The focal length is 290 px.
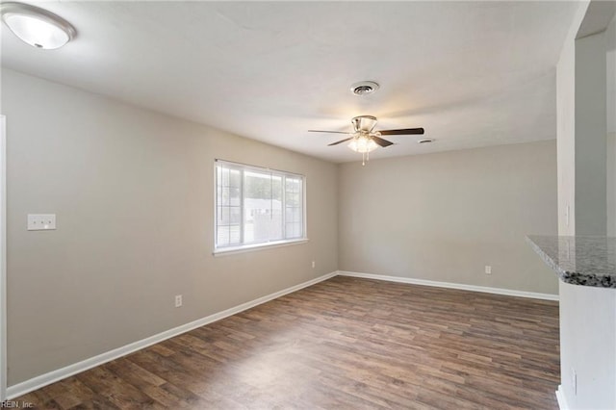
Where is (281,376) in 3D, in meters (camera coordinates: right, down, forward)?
(-0.21, 1.39, 2.35)

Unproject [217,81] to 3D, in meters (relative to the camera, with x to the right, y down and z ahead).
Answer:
(-0.73, -0.99, 2.33)

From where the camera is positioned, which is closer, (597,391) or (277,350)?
(597,391)

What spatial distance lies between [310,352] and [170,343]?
4.72 feet

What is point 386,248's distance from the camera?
5672 millimetres

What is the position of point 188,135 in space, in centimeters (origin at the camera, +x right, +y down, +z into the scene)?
(-137, -80, 333)

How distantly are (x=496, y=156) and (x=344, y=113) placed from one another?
123 inches

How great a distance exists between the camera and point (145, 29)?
65.4 inches

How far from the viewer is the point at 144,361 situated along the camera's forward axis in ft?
8.53

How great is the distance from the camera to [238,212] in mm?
4031

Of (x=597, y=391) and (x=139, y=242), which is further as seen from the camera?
(x=139, y=242)

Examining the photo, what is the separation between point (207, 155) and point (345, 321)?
2.64 meters

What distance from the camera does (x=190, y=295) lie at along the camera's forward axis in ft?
10.9

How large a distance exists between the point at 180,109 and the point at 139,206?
106 cm

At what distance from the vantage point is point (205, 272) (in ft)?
11.5

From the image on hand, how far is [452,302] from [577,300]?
2.90 m

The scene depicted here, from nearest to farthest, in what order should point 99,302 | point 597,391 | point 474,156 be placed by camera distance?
point 597,391 < point 99,302 < point 474,156

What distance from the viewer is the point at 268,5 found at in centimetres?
146

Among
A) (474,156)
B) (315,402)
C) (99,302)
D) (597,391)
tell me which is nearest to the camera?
(597,391)

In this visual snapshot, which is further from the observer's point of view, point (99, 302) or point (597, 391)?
point (99, 302)

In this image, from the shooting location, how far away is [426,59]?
200cm

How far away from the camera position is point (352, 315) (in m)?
3.78

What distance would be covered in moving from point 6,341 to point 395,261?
5185 millimetres
